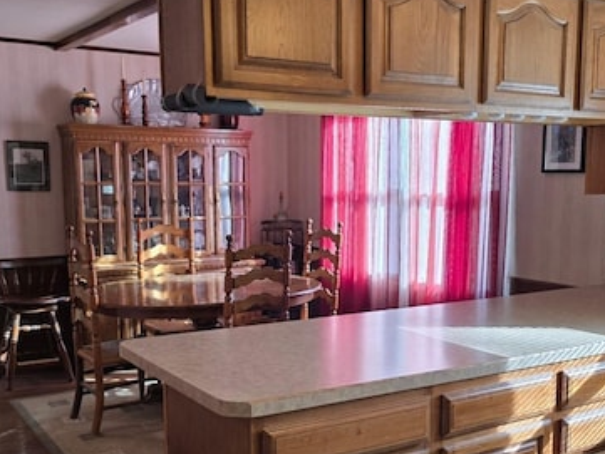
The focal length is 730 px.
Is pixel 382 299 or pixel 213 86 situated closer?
pixel 213 86

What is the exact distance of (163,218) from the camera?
575 centimetres

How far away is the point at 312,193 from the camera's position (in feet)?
20.6

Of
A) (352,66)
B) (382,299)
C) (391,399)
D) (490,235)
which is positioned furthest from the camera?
(382,299)

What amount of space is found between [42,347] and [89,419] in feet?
4.78

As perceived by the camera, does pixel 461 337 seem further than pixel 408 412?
Yes

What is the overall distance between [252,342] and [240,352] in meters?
0.14

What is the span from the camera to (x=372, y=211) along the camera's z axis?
535 cm

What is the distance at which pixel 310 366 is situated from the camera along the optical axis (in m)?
2.06

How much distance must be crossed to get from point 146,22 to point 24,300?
2.11 metres

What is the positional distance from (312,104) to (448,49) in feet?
1.72

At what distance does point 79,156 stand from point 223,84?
3.62 m

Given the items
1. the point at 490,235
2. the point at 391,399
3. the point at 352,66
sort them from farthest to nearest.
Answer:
the point at 490,235 → the point at 352,66 → the point at 391,399

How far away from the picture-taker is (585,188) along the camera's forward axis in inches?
134

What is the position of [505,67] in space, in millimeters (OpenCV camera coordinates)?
(728, -569, 2620)

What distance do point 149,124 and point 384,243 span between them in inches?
83.6

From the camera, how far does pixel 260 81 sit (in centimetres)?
215

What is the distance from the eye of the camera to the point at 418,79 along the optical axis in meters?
2.44

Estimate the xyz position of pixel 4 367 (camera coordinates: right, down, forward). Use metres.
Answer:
(-2.22, 1.05, 5.46)

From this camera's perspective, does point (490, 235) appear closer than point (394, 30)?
No

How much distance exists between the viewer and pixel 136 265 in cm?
554

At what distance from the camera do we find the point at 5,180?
548 centimetres

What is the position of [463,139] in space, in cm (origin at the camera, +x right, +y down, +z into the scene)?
(97, -52, 437)
